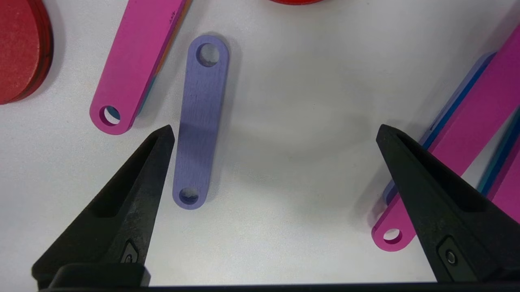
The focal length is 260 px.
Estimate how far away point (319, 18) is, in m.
0.116
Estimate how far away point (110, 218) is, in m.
0.071
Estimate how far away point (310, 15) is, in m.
0.116
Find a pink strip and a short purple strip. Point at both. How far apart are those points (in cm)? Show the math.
Pink strip: at (136, 67), depth ~ 11.6 cm
Short purple strip: at (201, 122), depth ~ 12.6 cm
Gap across the image ~ 3.6 cm
Depth gap = 12.6 - 11.6 = 1.0 cm
Total distance = sqrt(gap across the image**2 + depth gap**2) = sqrt(3.6**2 + 1.0**2) = 3.7 cm
